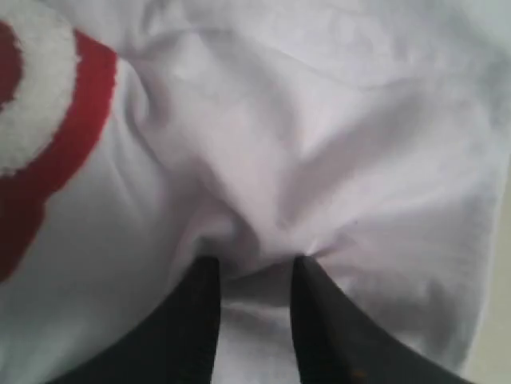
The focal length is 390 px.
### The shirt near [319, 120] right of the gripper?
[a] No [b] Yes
b

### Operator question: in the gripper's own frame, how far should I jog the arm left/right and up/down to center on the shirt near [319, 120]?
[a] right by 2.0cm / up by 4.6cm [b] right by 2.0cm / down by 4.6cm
a

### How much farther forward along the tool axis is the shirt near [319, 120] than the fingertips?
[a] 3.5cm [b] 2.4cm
b

